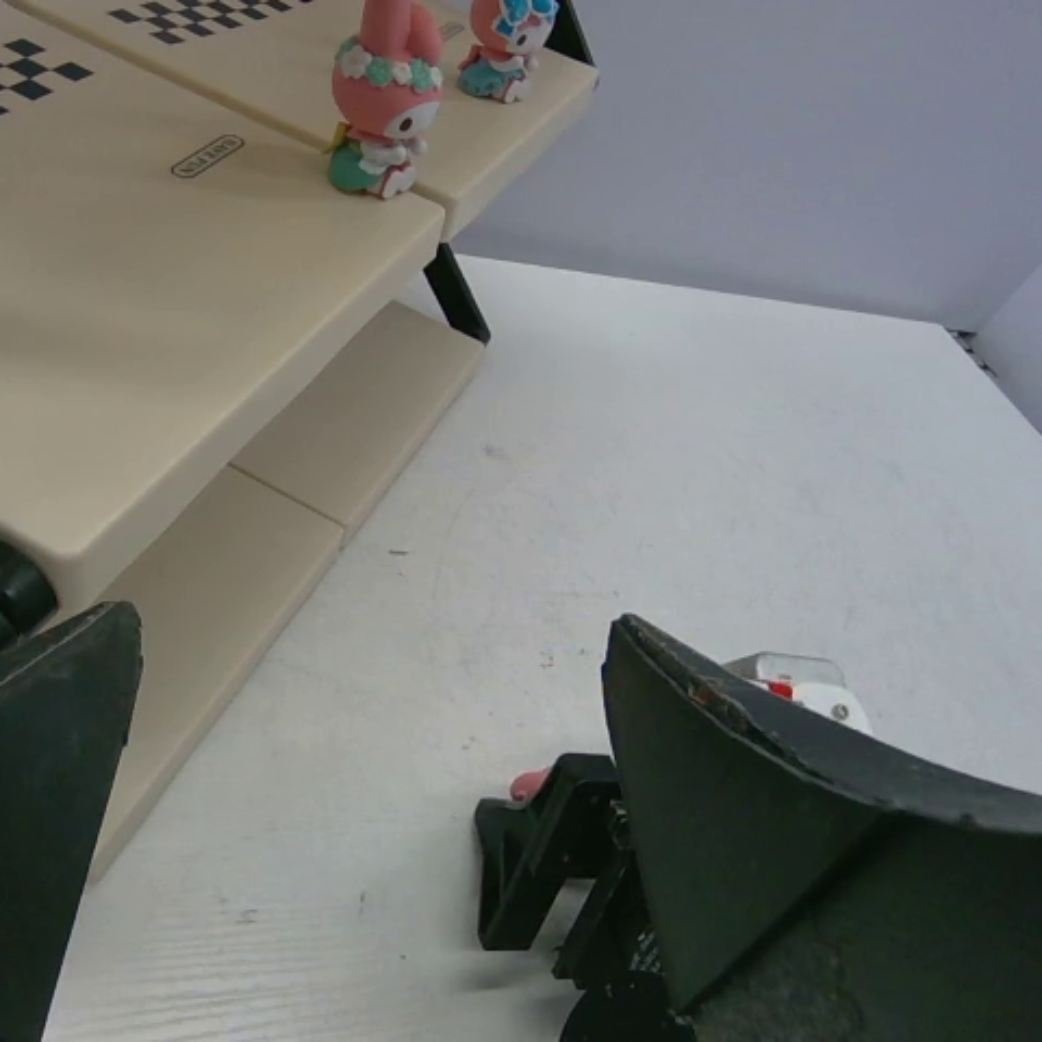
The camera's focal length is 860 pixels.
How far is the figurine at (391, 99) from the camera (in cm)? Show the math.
Actual size ≈ 3.8 cm
Endpoints: (334, 97), (438, 101)
Size in the image = √((438 - 334)² + (101 - 97)²) = 104 px
Distance from the camera = focal length × actual size / size in the image = 860 × 3.8 / 104 = 31.4 cm
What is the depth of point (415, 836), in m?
0.414
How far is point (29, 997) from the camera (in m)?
0.107
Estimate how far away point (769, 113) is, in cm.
75.4
